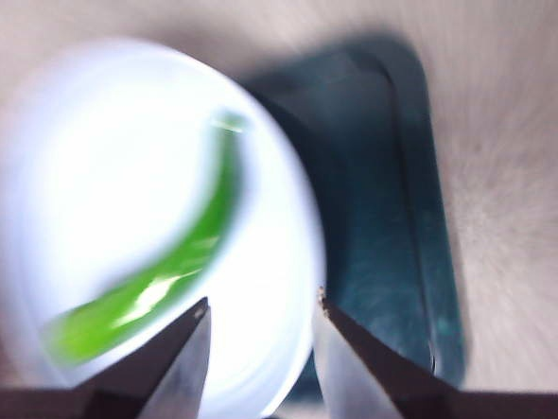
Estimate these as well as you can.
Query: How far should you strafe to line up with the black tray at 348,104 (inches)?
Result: 1.4in to the right
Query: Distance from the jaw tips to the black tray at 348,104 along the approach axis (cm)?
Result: About 8.6cm
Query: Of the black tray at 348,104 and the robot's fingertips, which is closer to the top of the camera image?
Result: The black tray at 348,104
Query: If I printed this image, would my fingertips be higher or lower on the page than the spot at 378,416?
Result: Higher
